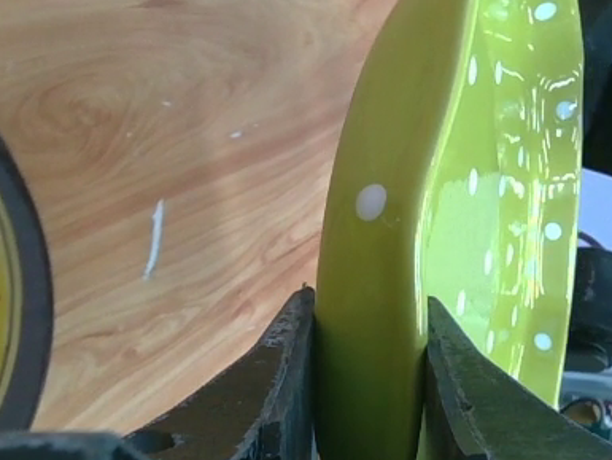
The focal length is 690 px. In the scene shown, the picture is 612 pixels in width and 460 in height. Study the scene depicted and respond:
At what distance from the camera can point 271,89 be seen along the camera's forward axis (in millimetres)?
349

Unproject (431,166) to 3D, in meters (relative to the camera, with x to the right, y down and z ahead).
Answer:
(0.020, -0.010, 0.108)

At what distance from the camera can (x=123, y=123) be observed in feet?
0.879

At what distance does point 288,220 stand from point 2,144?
17.8 centimetres

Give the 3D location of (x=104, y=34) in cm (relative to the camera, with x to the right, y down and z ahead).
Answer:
(-7.3, -7.2, 25.9)

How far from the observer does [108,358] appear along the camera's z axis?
0.264m

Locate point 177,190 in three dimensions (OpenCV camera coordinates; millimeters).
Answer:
(-53, -17, 293)

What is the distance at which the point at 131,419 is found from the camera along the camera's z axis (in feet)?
0.898

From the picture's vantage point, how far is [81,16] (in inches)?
9.83

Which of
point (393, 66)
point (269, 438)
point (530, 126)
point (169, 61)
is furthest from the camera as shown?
point (169, 61)

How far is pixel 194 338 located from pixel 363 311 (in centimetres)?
20.4

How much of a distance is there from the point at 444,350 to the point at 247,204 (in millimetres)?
236

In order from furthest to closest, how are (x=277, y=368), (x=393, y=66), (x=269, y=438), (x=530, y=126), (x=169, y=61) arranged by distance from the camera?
1. (x=169, y=61)
2. (x=530, y=126)
3. (x=393, y=66)
4. (x=277, y=368)
5. (x=269, y=438)

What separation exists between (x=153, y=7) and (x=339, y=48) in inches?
5.92

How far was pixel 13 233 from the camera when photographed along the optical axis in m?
0.209

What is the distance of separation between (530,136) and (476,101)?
0.185 feet

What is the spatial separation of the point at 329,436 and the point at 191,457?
5.1cm

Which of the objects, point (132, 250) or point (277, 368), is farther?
point (132, 250)

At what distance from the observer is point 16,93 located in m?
0.230

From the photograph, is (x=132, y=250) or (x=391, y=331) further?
(x=132, y=250)

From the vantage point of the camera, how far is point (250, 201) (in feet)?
1.099

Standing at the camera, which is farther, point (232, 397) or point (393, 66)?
point (393, 66)

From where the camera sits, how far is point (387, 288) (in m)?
0.109
